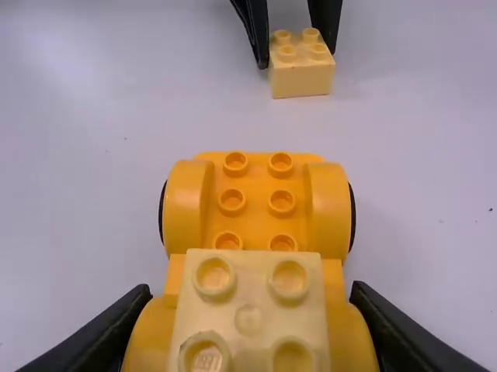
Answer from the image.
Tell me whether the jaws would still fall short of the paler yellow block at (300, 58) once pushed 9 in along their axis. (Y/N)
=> N.
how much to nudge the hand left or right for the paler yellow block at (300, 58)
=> 25 mm to the right.
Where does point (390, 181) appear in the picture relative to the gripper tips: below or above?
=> Above.
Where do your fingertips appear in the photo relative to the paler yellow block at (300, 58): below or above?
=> Below.
